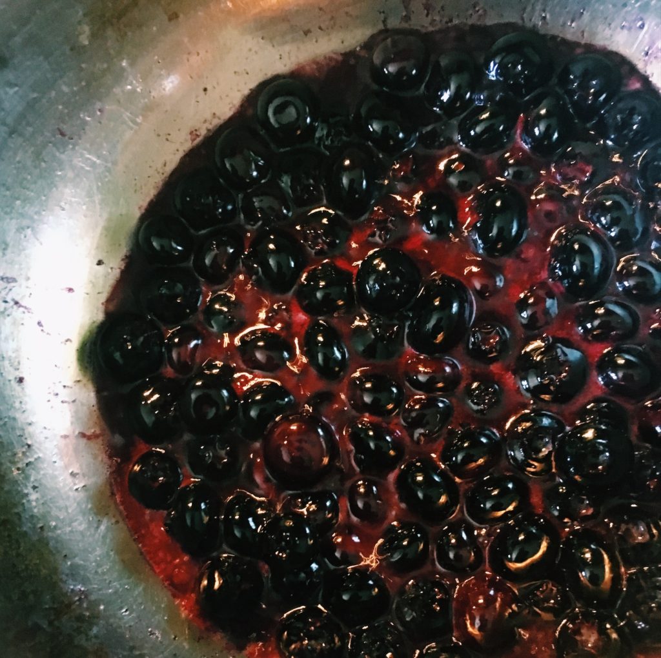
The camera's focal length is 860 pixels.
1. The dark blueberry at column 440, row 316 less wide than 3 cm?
yep
